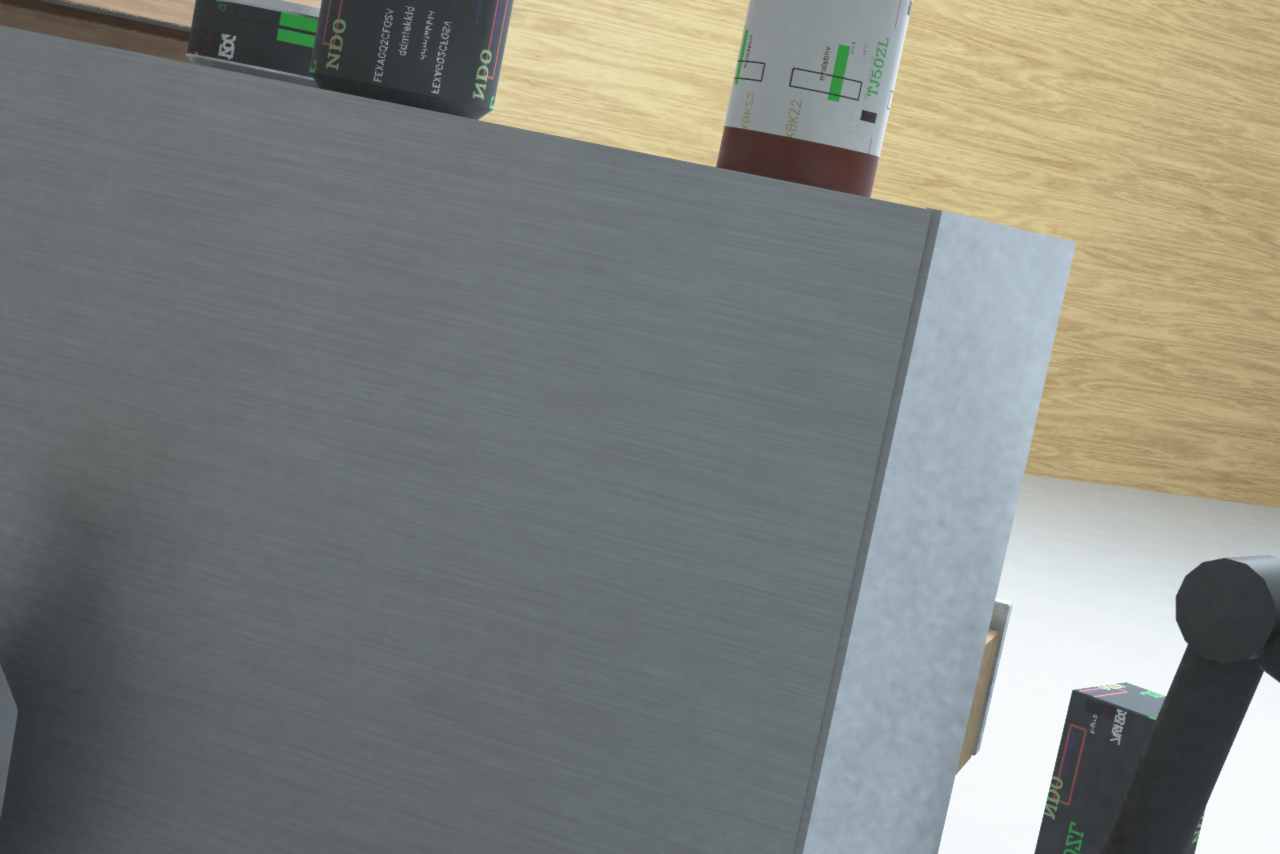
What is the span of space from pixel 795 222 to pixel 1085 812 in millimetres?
720

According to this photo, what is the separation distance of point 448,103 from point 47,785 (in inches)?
11.89

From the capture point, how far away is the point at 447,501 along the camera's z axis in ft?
2.298

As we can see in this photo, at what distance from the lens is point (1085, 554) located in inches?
127.44

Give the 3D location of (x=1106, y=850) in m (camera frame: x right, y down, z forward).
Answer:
(0.259, 0.235, 1.119)

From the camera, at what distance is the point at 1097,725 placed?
4.130ft

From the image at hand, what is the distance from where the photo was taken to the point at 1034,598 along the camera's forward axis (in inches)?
107.93

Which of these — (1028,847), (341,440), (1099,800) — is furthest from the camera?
(1028,847)

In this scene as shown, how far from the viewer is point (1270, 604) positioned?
1.049 metres

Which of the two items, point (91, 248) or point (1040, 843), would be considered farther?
point (1040, 843)

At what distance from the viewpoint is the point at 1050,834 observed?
1.278 m

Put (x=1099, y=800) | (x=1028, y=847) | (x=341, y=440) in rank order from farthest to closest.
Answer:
(x=1028, y=847) → (x=1099, y=800) → (x=341, y=440)

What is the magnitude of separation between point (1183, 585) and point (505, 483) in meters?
0.517

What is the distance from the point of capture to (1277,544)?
386.1 cm

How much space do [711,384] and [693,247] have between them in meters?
0.046

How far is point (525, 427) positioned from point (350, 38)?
0.615 feet

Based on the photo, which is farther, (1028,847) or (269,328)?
(1028,847)

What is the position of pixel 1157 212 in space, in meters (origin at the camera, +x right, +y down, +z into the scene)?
(1.079, -0.447, 4.200)

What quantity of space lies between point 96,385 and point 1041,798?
120.0 cm

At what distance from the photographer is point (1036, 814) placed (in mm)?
1704

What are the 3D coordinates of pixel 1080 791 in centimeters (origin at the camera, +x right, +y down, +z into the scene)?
(27.7, 22.9, 126.5)

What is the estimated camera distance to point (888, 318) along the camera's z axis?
64.4 cm
